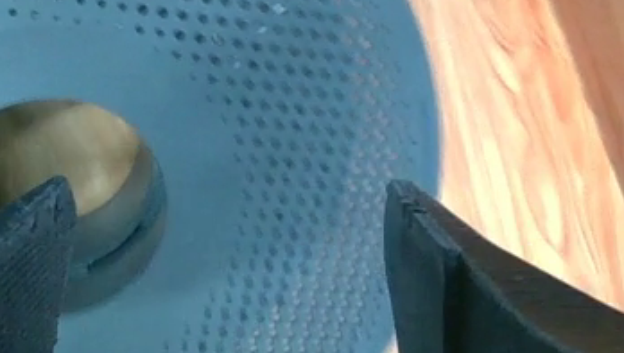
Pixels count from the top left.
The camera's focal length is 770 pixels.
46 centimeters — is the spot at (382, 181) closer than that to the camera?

Yes

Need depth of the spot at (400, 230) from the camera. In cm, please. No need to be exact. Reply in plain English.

Estimated at 14 centimeters.

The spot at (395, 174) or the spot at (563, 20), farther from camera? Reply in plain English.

The spot at (563, 20), by depth.

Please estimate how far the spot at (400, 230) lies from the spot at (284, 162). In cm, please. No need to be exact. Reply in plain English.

About 6 centimeters, straight-line.

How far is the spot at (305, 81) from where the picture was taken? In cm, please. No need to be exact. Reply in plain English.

Estimated at 19 centimeters.

